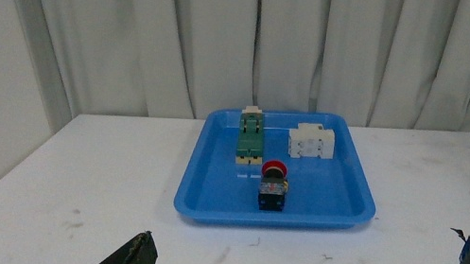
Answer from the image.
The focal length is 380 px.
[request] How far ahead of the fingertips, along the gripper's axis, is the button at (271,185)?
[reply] 0.346 meters
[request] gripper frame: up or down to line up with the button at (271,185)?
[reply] down
